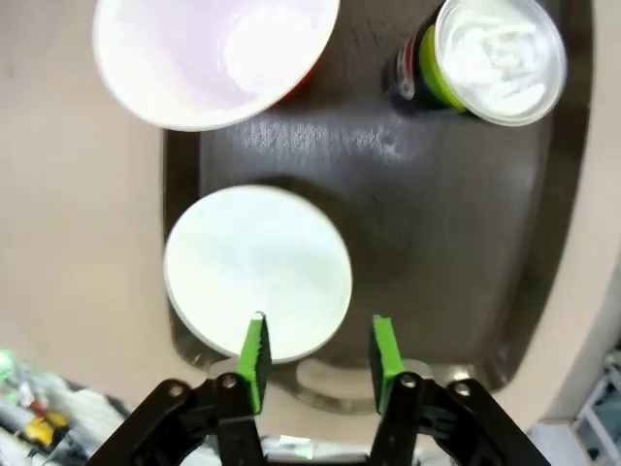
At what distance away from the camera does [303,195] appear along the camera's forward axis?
0.23 m

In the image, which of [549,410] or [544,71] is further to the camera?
[549,410]

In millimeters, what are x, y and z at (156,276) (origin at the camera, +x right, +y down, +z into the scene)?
(-131, 29, 270)

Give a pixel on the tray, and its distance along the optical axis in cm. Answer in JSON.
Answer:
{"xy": [446, 243], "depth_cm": 24.1}

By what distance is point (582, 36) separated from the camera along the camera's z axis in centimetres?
16.6

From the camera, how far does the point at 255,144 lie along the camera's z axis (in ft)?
0.74

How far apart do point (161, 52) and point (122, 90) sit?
0.04 metres

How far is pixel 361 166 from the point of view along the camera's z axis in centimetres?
22.6

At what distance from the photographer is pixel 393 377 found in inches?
4.46

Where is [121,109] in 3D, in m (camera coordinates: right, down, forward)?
(-0.145, -0.099, 0.224)

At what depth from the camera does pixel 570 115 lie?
193 millimetres

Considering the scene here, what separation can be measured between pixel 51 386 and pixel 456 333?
767 mm

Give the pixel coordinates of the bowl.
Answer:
(257, 272)

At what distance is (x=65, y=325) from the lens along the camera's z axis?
0.990ft

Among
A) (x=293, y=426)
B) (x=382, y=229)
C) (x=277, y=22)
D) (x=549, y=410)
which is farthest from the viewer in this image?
(x=549, y=410)

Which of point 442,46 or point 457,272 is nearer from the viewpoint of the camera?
point 442,46

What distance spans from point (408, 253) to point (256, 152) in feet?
0.42

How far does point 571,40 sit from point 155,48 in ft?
0.88

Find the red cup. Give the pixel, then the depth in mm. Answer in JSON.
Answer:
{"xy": [218, 57], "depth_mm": 202}

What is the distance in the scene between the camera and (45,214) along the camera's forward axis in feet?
0.85
